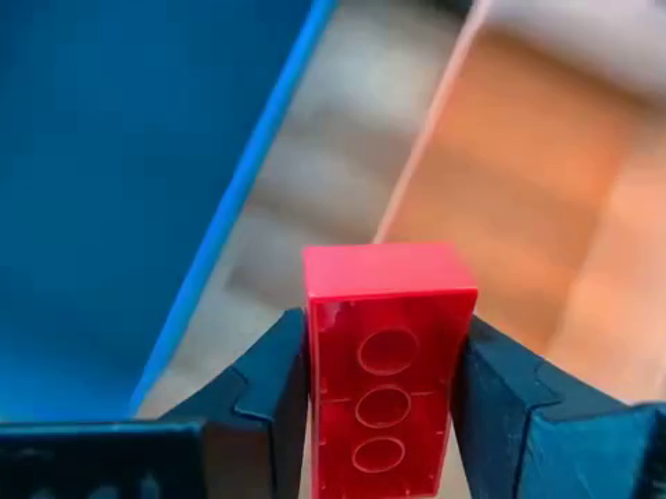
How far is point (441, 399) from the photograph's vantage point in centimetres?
9.2

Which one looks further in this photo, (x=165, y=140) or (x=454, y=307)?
(x=165, y=140)

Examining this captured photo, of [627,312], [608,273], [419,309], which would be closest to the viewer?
[419,309]

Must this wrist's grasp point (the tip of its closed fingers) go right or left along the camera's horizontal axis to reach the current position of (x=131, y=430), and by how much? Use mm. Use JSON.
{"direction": "left", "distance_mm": 26}

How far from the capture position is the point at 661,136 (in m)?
0.228

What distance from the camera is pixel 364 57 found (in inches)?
9.58

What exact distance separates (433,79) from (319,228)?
0.336 feet

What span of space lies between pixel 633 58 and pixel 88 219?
279mm

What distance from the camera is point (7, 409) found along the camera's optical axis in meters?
0.221

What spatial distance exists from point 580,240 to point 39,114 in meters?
0.297

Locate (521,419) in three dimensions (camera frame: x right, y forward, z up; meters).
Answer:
(0.026, 0.063, -0.024)

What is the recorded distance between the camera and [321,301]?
0.080m

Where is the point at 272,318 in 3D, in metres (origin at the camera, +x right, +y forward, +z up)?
(-0.032, 0.235, -0.036)

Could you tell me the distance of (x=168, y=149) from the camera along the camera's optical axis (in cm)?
23.5

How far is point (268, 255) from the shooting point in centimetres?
23.6

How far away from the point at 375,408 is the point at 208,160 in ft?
0.591

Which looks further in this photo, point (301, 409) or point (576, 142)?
point (576, 142)

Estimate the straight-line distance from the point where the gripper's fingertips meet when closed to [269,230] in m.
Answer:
0.138

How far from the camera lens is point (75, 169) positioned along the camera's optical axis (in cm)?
23.2

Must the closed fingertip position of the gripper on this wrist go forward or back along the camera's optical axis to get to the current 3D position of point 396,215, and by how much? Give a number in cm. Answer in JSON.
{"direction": "forward", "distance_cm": 13.1}

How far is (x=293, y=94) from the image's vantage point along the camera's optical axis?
236 millimetres

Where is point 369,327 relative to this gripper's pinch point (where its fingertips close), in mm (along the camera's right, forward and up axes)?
(-3, -26, 5)

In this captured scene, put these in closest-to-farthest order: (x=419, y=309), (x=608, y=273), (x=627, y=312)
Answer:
(x=419, y=309), (x=627, y=312), (x=608, y=273)

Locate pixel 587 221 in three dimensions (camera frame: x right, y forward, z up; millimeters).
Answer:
(140, 247, 16)

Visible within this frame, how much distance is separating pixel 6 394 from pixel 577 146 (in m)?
0.327

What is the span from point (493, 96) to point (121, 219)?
8.23 inches
